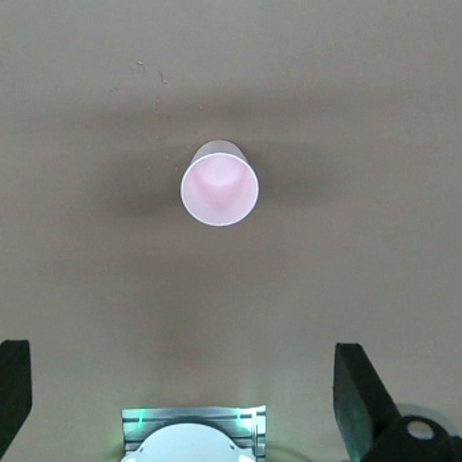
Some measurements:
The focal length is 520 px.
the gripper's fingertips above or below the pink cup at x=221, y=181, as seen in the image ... below
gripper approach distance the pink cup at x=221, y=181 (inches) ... 15.5
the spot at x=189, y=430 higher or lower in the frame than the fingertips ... lower
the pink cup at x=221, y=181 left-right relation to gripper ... right
